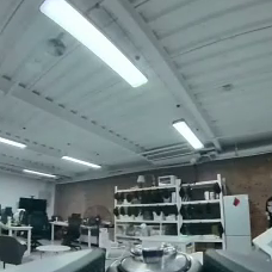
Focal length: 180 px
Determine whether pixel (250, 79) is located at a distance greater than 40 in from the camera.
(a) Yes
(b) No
a
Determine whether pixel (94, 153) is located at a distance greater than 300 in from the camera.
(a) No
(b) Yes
a
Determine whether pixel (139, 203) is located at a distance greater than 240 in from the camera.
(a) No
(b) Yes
a
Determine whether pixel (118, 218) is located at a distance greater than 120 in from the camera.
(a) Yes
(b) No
a
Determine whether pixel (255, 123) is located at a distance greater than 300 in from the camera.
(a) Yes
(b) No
b
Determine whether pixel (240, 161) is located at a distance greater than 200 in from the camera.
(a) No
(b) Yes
a
